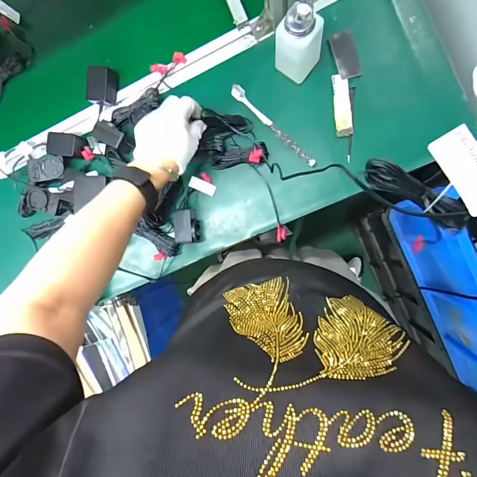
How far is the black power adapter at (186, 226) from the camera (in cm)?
54.4
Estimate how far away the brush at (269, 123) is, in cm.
52.1
